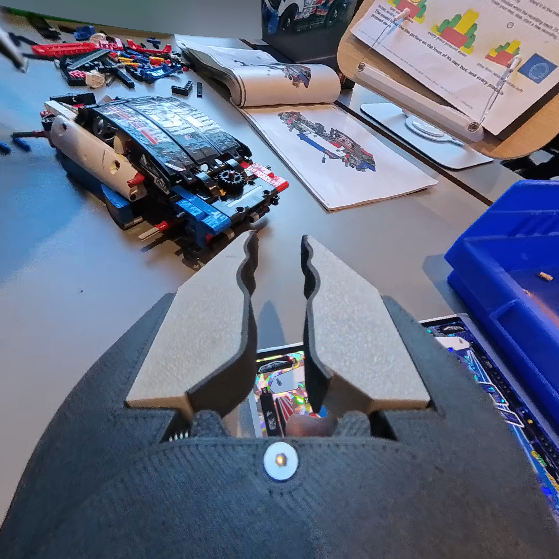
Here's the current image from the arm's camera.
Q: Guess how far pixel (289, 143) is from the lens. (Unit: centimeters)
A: approximately 37.3 cm
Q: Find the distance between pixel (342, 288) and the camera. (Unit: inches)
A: approximately 3.9 in
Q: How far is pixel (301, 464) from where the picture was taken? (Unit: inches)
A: approximately 2.0 in
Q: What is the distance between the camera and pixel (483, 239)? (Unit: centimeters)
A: approximately 24.1 cm
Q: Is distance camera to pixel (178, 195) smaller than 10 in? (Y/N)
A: Y
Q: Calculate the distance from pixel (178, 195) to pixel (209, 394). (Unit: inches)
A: approximately 6.6 in
